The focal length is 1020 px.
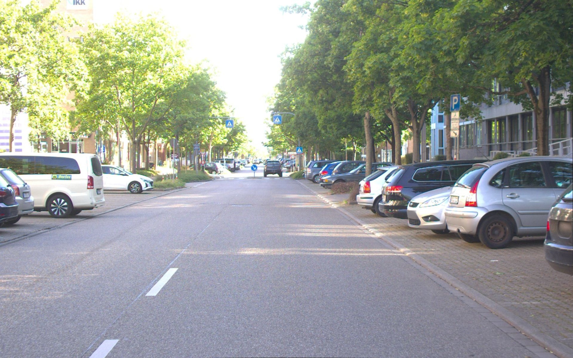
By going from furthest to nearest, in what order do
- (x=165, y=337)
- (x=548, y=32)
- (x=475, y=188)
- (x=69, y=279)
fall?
(x=548, y=32)
(x=475, y=188)
(x=69, y=279)
(x=165, y=337)

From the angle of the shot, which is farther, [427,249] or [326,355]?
[427,249]

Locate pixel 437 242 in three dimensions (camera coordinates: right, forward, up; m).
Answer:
(2.77, 18.51, -1.22)

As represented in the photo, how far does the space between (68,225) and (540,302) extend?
1674 centimetres

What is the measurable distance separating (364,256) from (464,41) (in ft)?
17.1

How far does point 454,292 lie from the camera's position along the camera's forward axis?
11917 mm

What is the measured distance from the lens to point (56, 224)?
25407mm

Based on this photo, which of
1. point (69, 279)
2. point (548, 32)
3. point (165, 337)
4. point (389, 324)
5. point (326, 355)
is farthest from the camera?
point (548, 32)

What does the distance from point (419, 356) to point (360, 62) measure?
81.5ft

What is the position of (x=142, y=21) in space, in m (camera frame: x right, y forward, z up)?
(-8.14, 58.70, 8.77)

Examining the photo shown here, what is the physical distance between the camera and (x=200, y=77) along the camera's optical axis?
56.9 m

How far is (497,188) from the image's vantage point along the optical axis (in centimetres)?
1710

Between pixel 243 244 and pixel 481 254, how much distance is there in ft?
14.9

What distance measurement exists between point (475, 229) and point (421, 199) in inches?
119

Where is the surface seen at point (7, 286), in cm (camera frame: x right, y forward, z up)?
(-351, 1295, -140)

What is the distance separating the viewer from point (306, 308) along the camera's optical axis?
35.3 ft

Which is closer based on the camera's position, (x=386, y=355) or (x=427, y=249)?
(x=386, y=355)

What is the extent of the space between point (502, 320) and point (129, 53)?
160ft

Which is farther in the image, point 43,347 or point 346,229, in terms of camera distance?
point 346,229

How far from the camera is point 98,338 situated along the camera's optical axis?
887 centimetres

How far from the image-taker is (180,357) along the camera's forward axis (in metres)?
8.06

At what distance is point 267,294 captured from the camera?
1162cm

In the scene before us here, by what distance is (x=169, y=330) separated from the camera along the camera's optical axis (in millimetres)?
9413
